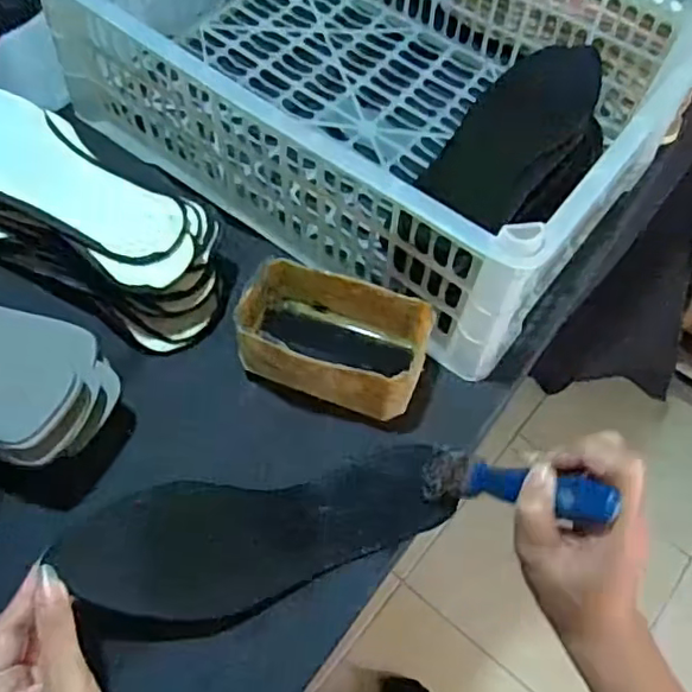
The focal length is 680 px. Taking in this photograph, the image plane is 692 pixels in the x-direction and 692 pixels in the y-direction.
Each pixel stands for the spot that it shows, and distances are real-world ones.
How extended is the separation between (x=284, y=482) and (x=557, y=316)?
9.72 inches

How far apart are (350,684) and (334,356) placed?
0.754 meters

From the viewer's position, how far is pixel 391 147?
0.610 metres

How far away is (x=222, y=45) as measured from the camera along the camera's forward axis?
65.9 cm

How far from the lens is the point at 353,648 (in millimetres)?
1230

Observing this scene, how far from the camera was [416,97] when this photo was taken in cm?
64.3

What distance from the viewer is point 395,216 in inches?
17.13

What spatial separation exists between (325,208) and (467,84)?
0.818ft

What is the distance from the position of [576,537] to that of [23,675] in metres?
0.278

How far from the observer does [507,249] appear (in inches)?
15.12

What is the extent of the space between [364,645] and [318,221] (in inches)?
38.12

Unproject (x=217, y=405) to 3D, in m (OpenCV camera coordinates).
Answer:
(-0.092, 0.043, 0.491)

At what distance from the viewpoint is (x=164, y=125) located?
0.556 m

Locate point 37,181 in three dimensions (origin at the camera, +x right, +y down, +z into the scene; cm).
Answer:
(-23.5, -12.5, 52.4)

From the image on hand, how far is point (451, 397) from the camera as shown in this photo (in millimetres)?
496

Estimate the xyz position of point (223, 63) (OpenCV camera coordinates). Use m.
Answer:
(-0.115, -0.266, 0.649)

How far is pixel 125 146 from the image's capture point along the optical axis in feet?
1.969

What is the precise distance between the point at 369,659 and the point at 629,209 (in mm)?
948
